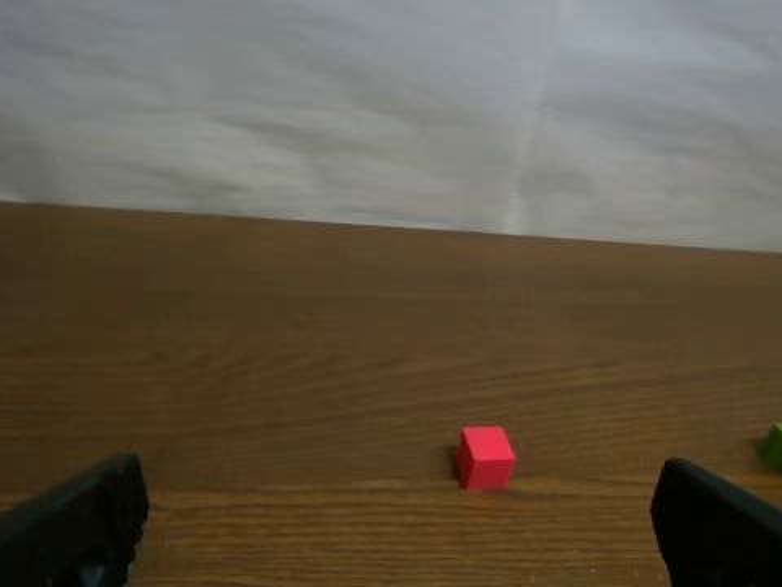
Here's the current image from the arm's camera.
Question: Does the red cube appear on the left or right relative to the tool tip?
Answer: right

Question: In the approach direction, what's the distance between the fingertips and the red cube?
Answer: 17.2 centimeters

